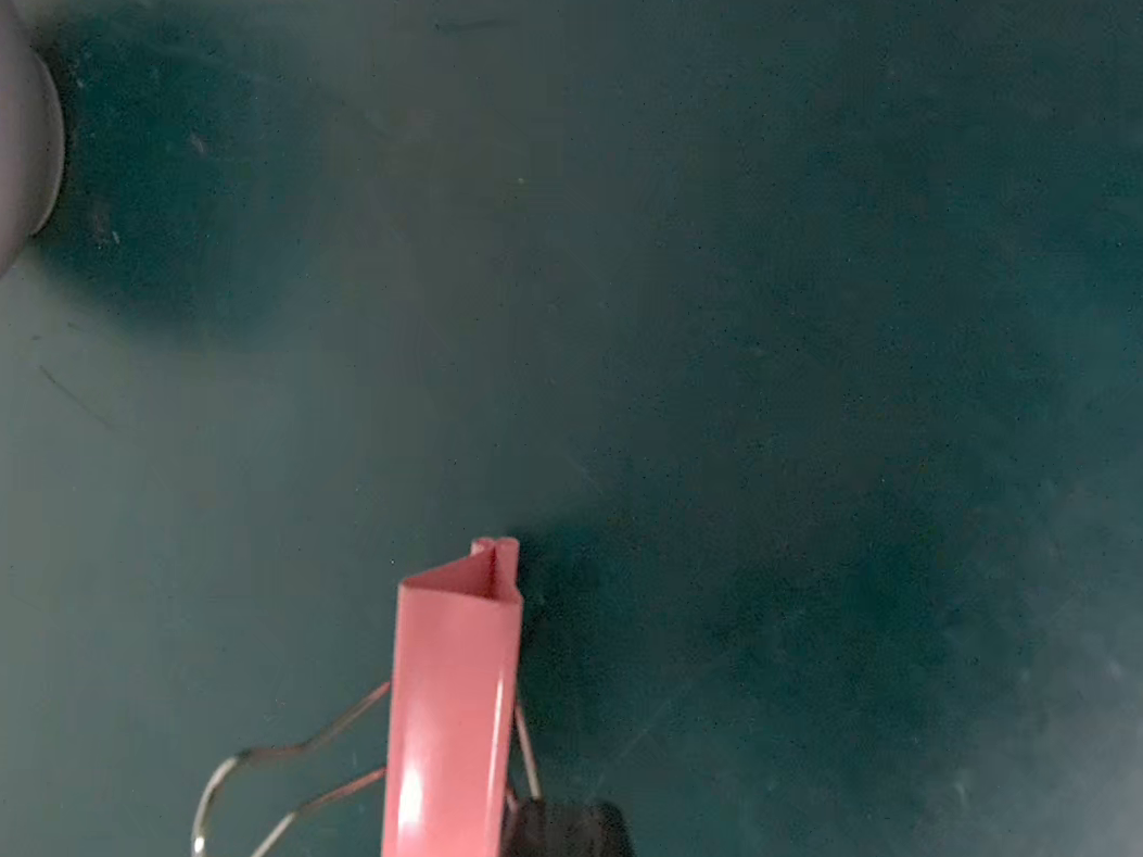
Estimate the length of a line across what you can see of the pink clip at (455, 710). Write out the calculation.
True span ≈ 1.7 cm
Opposite edges: (390, 706), (513, 715)
Apparent span = √((513 − 390)² + (715 − 706)²) = 123 px
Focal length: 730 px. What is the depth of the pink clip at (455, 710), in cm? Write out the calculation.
Distance = focal length × true span ÷ apparent span = 730 × 1.7 ÷ 123 = 10.1 cm
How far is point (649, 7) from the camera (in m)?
0.120
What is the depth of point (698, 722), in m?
0.128
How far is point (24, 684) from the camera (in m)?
0.237
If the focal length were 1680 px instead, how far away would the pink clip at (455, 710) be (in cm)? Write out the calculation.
Distance = focal length × true span ÷ apparent span = 1680 × 1.7 ÷ 123 = 23.2 cm
